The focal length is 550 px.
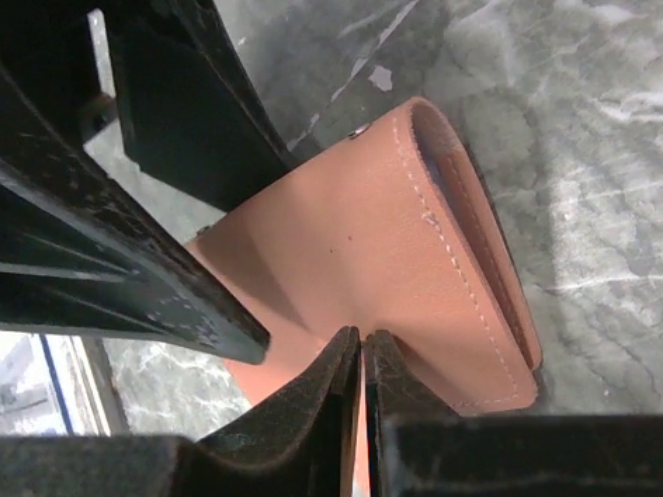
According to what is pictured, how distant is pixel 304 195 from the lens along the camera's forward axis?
14.6 cm

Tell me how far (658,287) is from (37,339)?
1.384 feet

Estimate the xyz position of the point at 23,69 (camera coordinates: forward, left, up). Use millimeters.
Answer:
(147, 76, 45)

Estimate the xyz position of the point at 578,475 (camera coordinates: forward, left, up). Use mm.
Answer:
(32, -15, -14)

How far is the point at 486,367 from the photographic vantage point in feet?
0.418

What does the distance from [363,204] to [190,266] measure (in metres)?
0.044

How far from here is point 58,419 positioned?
41.1 cm

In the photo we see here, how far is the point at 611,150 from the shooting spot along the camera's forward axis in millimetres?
115

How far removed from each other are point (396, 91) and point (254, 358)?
3.32 inches

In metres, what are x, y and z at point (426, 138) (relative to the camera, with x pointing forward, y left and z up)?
(0.132, -0.023, 0.026)

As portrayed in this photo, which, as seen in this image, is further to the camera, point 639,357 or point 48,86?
point 48,86

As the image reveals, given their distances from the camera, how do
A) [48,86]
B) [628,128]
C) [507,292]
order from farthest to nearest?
[48,86] > [507,292] > [628,128]

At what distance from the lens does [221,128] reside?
0.164 m

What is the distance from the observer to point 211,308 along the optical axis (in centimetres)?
13.8

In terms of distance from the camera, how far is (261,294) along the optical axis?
168mm

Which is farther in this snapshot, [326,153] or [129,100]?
[129,100]

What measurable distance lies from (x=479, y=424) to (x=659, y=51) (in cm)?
10.5

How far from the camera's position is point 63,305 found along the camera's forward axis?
15.1 centimetres

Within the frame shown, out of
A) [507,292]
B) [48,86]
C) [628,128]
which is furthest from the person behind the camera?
[48,86]

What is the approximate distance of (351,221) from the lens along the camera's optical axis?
0.139m

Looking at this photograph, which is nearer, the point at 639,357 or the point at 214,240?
the point at 639,357

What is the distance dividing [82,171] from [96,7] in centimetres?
6.3
